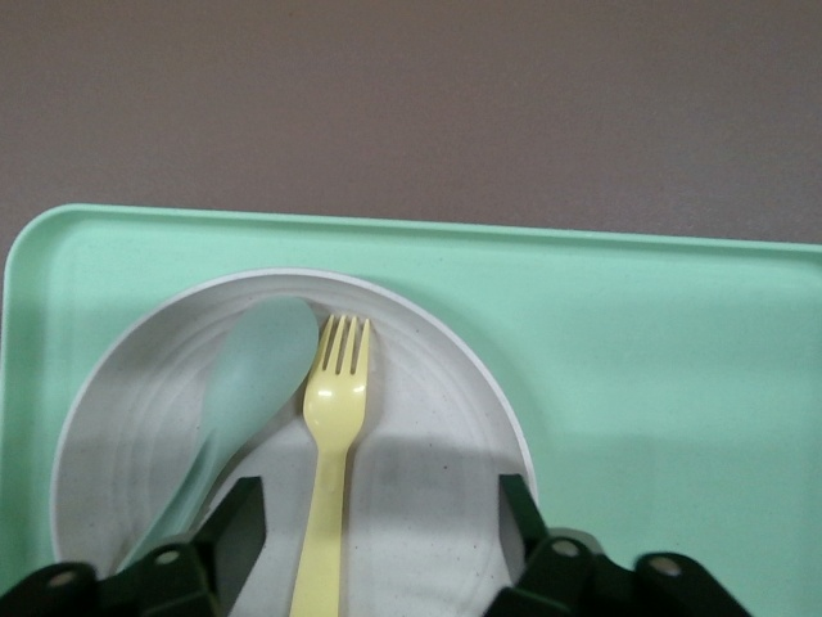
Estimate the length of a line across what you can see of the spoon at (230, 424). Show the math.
Physical size ≈ 11.6 cm
Endpoints: (176, 534), (294, 298)
Size in the image = sqrt((294 - 176)^2 + (534 - 298)^2) = 264 px
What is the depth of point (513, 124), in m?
0.22
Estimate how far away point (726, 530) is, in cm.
21.3
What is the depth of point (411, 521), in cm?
21.9
